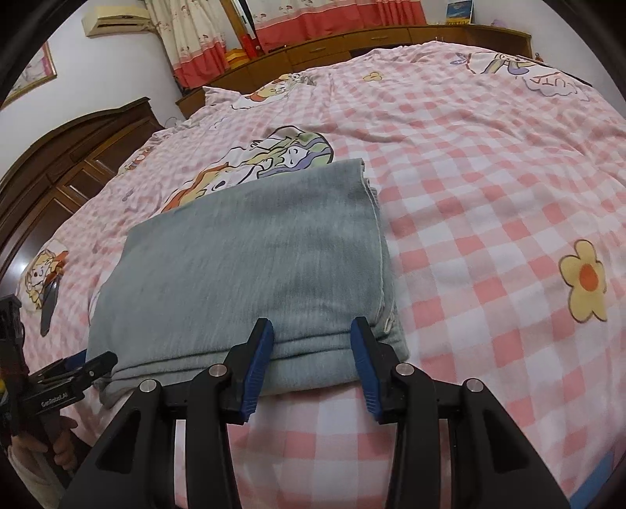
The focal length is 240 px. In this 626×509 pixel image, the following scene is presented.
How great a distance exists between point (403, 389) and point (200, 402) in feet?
0.21

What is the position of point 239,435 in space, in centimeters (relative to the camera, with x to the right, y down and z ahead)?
(-4.2, 9.8, 10.6)

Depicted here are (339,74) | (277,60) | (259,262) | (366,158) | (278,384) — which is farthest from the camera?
(277,60)

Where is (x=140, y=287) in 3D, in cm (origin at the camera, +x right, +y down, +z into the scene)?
(-16.0, 2.2, 18.0)

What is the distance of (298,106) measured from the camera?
39.6 centimetres

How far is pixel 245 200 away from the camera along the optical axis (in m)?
0.19

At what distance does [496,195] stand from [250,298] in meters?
0.18

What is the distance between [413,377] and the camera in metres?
0.07

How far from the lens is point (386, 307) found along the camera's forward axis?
117 mm

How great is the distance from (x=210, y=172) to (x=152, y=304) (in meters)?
0.26

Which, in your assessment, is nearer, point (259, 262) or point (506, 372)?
point (506, 372)

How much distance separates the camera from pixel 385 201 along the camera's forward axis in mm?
179

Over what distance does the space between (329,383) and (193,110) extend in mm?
2598

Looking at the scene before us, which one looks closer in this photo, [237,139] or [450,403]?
[450,403]

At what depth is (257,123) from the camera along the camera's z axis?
16.79 inches

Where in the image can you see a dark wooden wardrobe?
(66, 164)

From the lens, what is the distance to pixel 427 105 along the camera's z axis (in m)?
0.25

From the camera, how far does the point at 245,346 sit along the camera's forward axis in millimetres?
93
